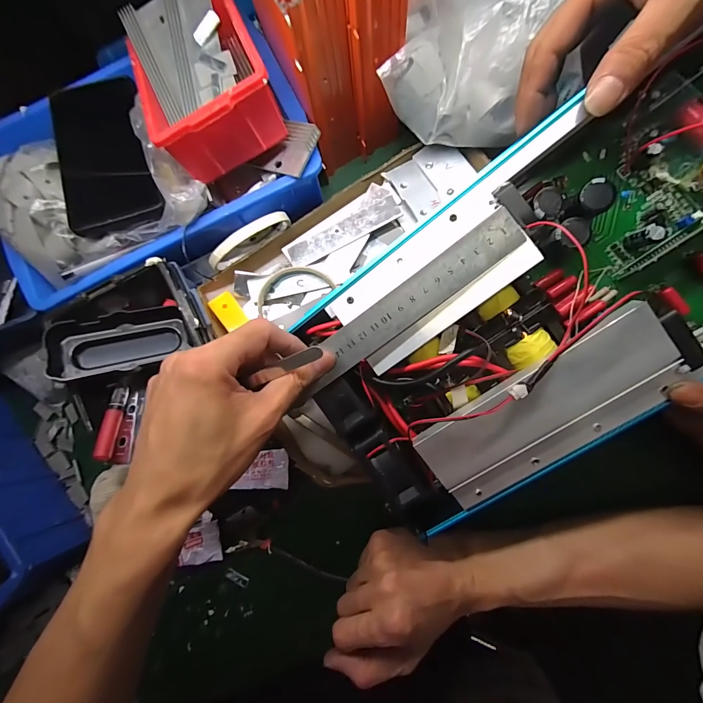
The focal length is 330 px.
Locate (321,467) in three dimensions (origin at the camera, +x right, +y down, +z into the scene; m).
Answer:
(-0.027, 0.106, 0.305)

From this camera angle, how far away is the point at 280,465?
1.075 feet

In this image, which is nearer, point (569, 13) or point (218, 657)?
point (569, 13)

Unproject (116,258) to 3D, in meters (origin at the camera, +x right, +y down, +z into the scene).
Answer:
(-0.207, -0.082, 0.294)

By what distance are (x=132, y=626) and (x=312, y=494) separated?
18.1 cm

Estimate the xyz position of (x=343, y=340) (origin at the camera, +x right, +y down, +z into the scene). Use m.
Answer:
(-0.005, -0.008, 0.232)

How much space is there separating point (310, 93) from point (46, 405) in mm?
410

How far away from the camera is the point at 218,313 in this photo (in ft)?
1.06

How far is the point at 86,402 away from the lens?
0.920 feet

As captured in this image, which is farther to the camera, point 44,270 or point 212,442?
point 44,270

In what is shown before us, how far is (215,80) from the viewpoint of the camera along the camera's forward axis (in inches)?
10.45

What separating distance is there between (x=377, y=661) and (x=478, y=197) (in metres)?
0.33

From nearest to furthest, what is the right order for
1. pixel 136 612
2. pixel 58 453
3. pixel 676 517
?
pixel 136 612 → pixel 676 517 → pixel 58 453

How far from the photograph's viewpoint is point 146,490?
0.17 meters

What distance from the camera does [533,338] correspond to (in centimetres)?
22.7

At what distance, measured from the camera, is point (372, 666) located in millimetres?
239

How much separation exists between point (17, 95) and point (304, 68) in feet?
1.82

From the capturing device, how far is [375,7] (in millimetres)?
241

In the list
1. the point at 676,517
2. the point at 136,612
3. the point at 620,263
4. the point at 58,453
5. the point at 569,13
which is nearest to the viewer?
the point at 136,612

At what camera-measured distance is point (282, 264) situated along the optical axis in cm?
35.0

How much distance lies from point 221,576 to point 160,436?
0.743 ft

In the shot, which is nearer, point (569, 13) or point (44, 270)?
point (569, 13)

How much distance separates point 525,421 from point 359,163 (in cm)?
32.1
